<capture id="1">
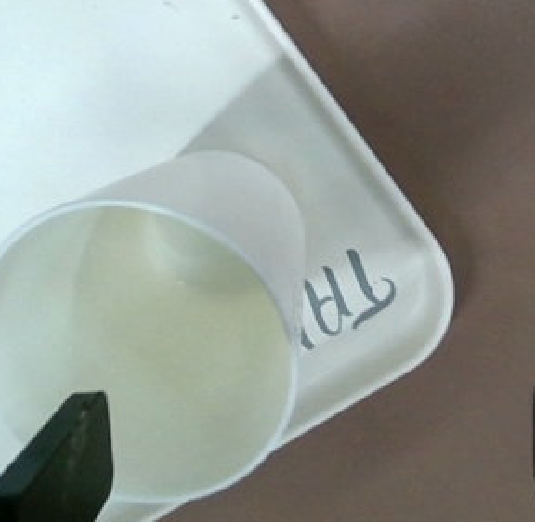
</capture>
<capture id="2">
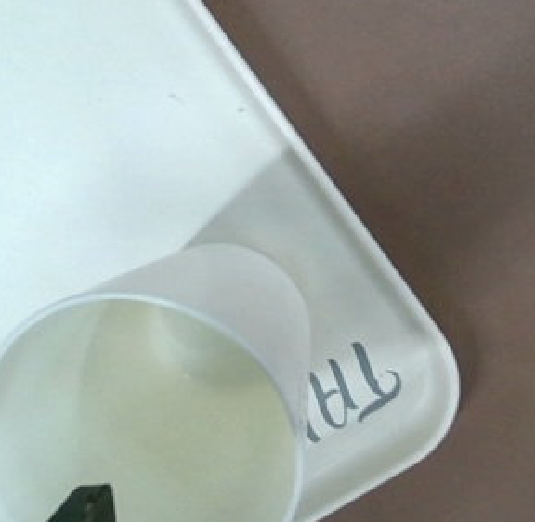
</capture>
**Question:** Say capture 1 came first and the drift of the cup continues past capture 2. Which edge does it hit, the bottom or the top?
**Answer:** the bottom

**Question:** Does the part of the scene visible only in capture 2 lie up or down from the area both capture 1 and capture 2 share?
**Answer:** up

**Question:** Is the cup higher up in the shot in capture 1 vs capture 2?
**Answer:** yes

